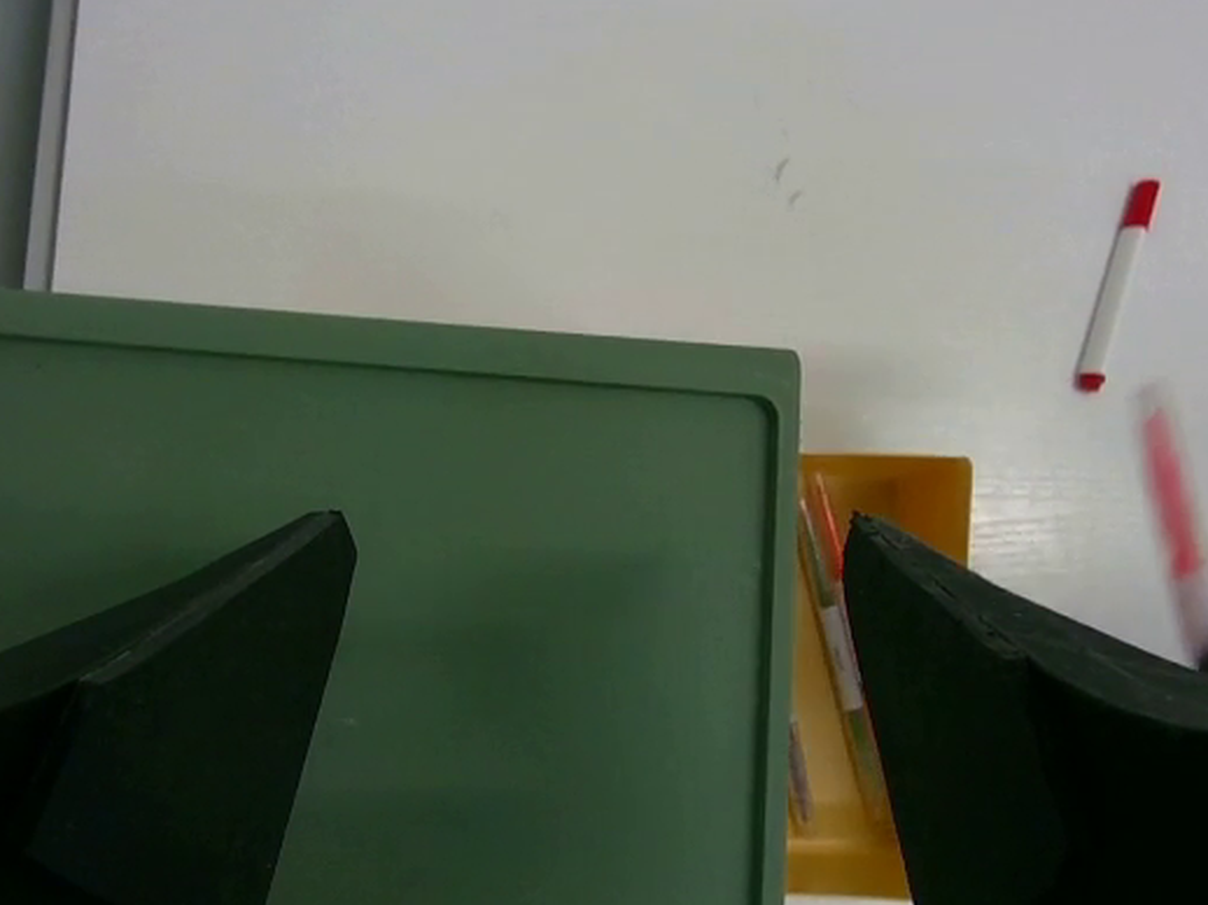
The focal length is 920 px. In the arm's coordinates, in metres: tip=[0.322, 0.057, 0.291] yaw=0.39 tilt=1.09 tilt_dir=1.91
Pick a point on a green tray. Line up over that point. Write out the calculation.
Green tray: pixel (504, 665)
Spot straight below the gripper: (571, 561)
Error right in the picture ≈ -0.015 m
Error up in the picture ≈ -0.024 m
Picture right, in the arm's axes = (cos(yaw), sin(yaw)) = (cos(0.39), sin(0.39)) = (0.925, 0.380)
Picture up, in the arm's axes = (-sin(yaw), cos(yaw)) = (-0.380, 0.925)
Move = error right × picture right + error up × picture up = -0.015 × (0.925, 0.380) + (-0.024) × (-0.380, 0.925) = (-0.005, -0.028) m
Goal = tip + move = (0.322, 0.057) + (-0.005, -0.028) = (0.317, 0.029) m
Distance to move = √((-0.005)² + (-0.028)²) = 0.028 m
Already lined up (within 0.02 m)? 0.028 ≥ 0.02, so no
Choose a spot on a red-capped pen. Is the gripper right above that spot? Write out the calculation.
Red-capped pen: pixel (1113, 281)
Spot straight below the gripper: (571, 561)
Error right in the picture ≈ 0.295 m
Error up in the picture ≈ 0.161 m
Picture right, in the arm's axes = (cos(yaw), sin(yaw)) = (cos(0.39), sin(0.39)) = (0.925, 0.380)
Picture up, in the arm's axes = (-sin(yaw), cos(yaw)) = (-0.380, 0.925)
Move = error right × picture right + error up × picture up = 0.295 × (0.925, 0.380) + 0.161 × (-0.380, 0.925) = (0.212, 0.261) m
Goal = tip + move = (0.322, 0.057) + (0.212, 0.261) = (0.534, 0.318) m
Distance to move = √(0.212² + 0.261²) = 0.336 m
Lined up (within 0.02 m)? 0.336 ≥ 0.02, so no
